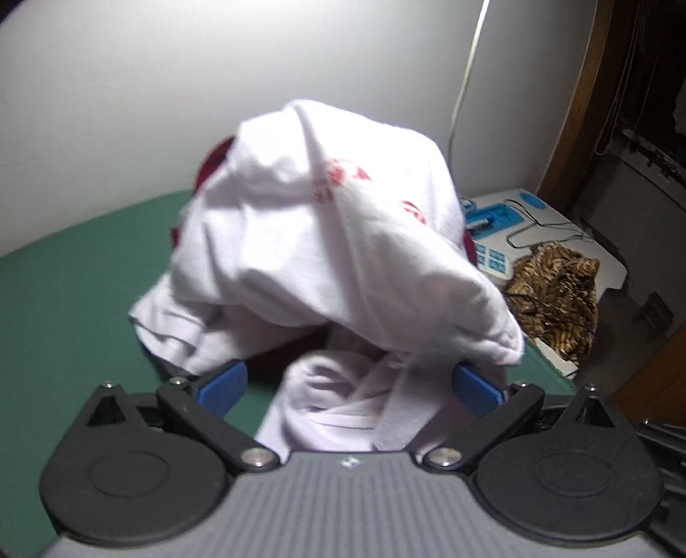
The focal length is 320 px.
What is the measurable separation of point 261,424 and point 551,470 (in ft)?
0.618

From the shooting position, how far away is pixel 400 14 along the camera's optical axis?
386mm

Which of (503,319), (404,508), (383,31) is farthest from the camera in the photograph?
(383,31)

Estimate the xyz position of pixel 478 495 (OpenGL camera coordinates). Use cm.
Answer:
(2.5, -4.1, -5.0)

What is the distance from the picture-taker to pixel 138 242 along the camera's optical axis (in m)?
0.314

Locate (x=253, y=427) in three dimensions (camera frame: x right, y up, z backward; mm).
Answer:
(-68, -95, -198)

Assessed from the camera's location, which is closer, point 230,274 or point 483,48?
point 230,274

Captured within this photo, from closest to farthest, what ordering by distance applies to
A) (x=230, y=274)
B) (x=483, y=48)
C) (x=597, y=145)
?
(x=230, y=274) < (x=483, y=48) < (x=597, y=145)

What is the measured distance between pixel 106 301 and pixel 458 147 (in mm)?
751

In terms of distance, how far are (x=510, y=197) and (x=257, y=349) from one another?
93.2cm

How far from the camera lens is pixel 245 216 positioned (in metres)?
0.195

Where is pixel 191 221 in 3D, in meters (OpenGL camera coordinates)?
(-0.115, 0.048, -0.207)

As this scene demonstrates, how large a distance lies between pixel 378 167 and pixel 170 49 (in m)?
0.353

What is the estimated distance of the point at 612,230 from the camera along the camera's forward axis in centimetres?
170.9

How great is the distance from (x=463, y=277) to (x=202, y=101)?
1.386ft

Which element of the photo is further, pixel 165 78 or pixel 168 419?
pixel 165 78

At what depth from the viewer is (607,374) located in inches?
47.05

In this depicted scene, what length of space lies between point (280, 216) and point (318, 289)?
2.09 inches

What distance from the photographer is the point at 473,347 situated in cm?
12.7

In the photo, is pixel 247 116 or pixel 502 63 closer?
pixel 247 116

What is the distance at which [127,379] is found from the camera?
0.663ft

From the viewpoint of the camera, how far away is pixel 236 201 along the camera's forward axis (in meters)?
0.200

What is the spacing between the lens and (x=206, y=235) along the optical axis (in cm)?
20.0
